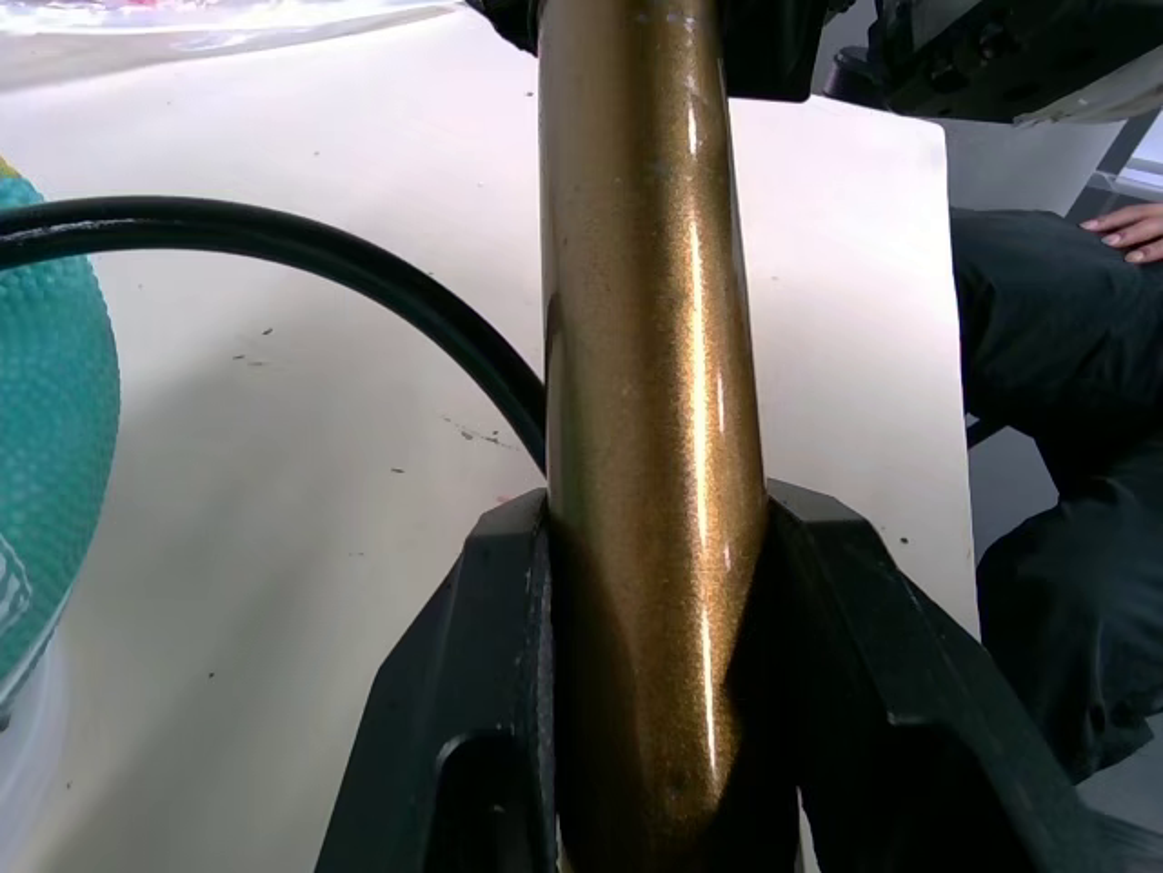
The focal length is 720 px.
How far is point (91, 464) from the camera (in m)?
0.121
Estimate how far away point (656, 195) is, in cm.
8.1
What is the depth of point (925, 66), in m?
0.120
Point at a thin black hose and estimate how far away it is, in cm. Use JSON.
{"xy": [62, 228], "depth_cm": 9.6}
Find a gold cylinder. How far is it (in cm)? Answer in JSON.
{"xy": [656, 471], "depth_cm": 7.3}
